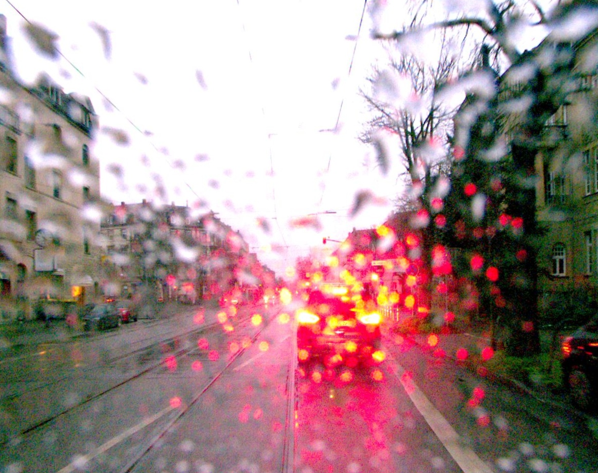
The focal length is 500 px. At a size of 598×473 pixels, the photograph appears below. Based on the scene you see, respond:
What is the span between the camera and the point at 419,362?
11284mm

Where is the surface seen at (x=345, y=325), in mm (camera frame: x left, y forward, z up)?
(-993, 10273, -1869)

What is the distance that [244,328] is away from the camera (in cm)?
5188

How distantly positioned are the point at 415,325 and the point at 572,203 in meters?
13.2

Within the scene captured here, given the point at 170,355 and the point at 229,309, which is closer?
the point at 170,355

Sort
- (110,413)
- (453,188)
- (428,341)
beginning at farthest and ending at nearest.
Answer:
1. (453,188)
2. (428,341)
3. (110,413)

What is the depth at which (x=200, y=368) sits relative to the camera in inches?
405

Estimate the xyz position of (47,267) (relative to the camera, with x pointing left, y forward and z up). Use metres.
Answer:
(12.94, 25.70, -1.71)

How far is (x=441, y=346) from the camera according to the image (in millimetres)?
14316

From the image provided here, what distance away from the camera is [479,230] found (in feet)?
81.9

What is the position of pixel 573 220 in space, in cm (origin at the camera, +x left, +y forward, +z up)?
(-1453, 2629, 70)

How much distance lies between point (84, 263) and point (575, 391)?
1584 inches

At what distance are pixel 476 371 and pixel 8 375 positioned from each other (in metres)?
9.77

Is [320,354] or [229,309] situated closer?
[320,354]

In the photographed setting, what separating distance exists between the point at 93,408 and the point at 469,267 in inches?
924

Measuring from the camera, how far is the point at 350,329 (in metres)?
10.2

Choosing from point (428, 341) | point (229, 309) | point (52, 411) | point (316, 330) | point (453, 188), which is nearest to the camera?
point (52, 411)

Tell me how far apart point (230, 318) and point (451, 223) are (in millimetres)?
31914

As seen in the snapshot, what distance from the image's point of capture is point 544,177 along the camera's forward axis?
26.7m

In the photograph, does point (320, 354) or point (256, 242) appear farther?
point (256, 242)

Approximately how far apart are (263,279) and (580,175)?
33.3 meters

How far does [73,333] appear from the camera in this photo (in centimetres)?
2405

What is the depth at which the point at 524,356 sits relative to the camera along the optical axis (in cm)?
981
